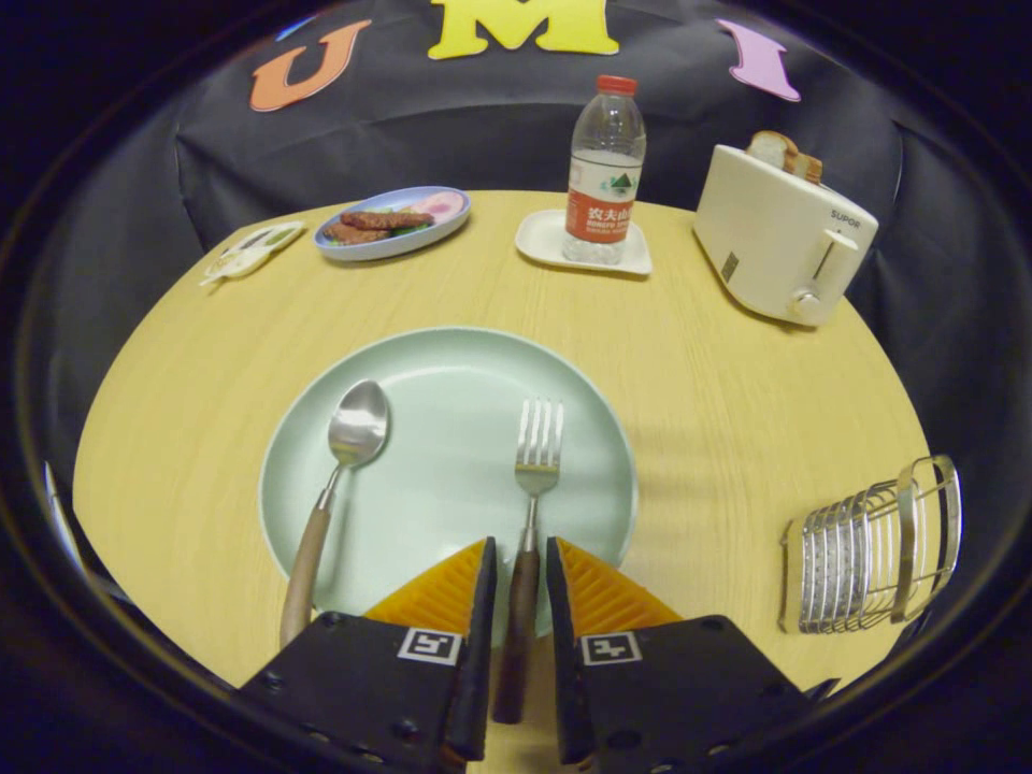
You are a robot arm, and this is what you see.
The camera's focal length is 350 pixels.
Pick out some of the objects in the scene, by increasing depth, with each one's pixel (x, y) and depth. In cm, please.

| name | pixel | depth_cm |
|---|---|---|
| light green plate | [442, 482] | 17.8 |
| silver fork | [538, 463] | 18.3 |
| silver spoon | [358, 429] | 18.9 |
| plastic water bottle | [608, 147] | 19.8 |
| white toaster | [786, 246] | 20.4 |
| brown sausage | [363, 220] | 32.8 |
| blue oval plate | [397, 199] | 40.3 |

